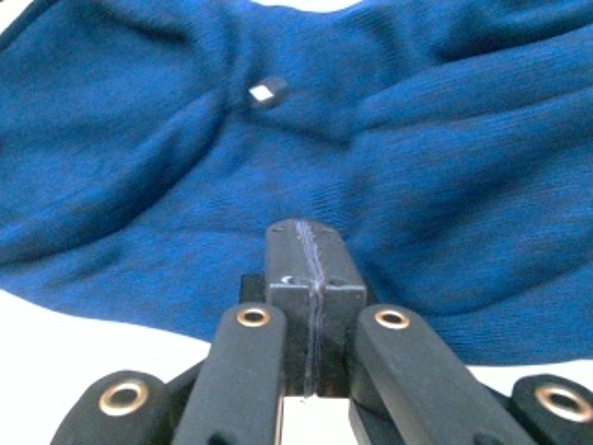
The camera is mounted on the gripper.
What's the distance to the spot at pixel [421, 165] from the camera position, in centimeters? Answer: About 14.8 cm from the camera.
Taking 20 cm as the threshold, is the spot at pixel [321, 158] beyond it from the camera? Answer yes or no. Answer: No.
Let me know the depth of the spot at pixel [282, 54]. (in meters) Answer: Somewhere near 0.176 m.
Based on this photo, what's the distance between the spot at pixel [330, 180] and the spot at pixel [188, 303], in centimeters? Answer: Somewhere around 7.3 cm.
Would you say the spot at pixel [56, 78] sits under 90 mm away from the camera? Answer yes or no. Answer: No.
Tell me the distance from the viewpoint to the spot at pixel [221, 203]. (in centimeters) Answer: Maybe 16.4 cm.
